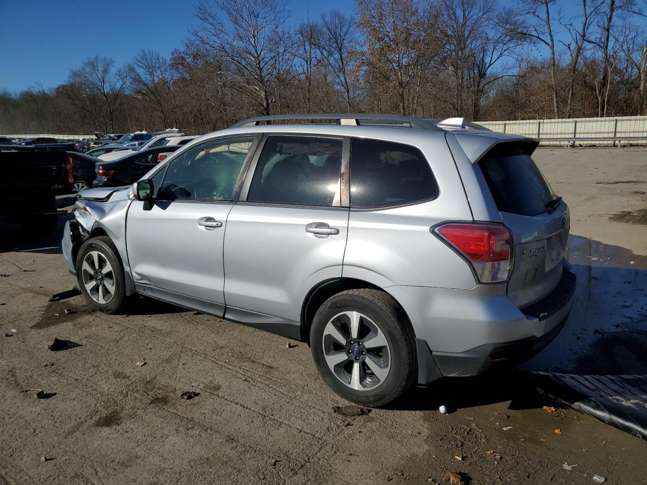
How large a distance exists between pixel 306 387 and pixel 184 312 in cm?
203

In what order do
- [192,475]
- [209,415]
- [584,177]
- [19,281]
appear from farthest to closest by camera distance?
[584,177] > [19,281] > [209,415] > [192,475]

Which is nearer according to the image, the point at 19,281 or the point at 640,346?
the point at 640,346

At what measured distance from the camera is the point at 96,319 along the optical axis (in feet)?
16.7

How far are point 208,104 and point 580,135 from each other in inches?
901

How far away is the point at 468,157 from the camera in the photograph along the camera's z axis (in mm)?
3166

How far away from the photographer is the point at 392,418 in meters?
3.34

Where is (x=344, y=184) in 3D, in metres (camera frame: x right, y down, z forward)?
(0.15, -0.40, 3.50)

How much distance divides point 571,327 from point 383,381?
249 centimetres

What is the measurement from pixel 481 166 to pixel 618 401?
1761mm

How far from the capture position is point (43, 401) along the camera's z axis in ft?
11.5

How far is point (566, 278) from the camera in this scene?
3.83 meters

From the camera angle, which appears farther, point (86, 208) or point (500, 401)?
point (86, 208)

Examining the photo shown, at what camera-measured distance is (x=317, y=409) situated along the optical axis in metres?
3.43

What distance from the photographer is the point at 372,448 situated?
119 inches

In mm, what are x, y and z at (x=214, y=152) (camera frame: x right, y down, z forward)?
(-981, -813, 4609)

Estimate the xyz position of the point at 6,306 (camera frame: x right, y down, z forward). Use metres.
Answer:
(-3.44, 0.69, 5.55)

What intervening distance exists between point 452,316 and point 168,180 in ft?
9.66

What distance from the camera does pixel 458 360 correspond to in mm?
3076

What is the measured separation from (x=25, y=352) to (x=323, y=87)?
27288 millimetres

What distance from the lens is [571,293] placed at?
11.9 feet

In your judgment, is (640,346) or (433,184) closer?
(433,184)

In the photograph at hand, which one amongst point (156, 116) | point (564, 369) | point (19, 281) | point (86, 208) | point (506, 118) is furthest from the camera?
point (156, 116)
